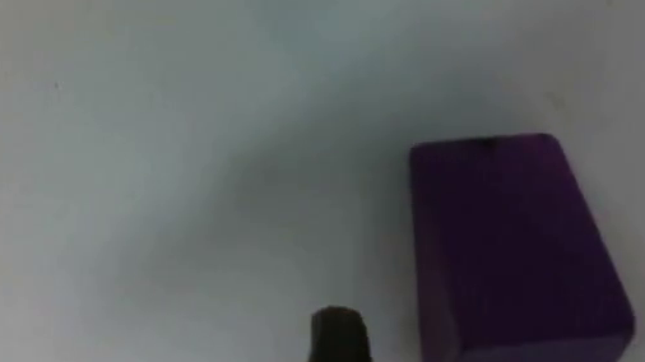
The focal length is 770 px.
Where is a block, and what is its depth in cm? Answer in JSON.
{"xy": [513, 286], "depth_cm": 12.6}
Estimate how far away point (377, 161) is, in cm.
15.1
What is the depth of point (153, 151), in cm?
14.8
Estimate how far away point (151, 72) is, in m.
0.147
